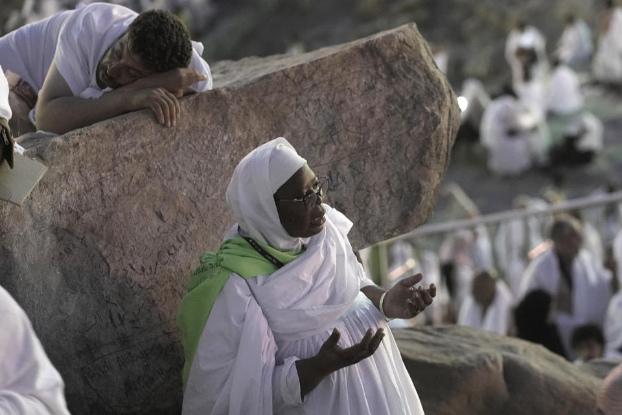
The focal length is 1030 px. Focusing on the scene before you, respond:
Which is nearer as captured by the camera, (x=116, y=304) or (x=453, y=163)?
(x=116, y=304)

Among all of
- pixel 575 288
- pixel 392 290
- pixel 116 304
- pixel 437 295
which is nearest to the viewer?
pixel 392 290

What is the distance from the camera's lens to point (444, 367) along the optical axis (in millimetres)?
4758

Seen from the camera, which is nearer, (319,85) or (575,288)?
(319,85)

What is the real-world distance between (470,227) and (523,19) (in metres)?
13.3

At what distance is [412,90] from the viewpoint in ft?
15.8

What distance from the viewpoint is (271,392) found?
3.16 m

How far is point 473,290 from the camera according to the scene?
29.0ft

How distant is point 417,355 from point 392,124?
109 centimetres

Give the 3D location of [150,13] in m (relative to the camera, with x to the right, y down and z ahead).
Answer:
(-0.60, -0.72, 3.84)

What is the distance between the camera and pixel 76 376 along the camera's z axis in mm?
3949

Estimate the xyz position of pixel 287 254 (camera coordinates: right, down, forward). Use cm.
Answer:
(-8, 15, 334)

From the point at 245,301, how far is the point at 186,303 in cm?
23

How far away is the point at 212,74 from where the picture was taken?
5.31 m

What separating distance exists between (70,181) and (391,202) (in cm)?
159

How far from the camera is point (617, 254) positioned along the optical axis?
988 cm

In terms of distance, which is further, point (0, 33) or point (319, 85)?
point (0, 33)

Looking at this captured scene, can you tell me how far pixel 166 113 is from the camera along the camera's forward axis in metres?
4.07

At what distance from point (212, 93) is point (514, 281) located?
21.9 feet

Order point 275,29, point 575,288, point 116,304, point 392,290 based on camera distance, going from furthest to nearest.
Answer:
1. point 275,29
2. point 575,288
3. point 116,304
4. point 392,290

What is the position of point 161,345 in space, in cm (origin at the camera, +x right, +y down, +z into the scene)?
(-60, 56, 414)

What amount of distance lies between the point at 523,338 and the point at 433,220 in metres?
9.20

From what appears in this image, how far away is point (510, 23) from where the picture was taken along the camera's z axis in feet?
76.8
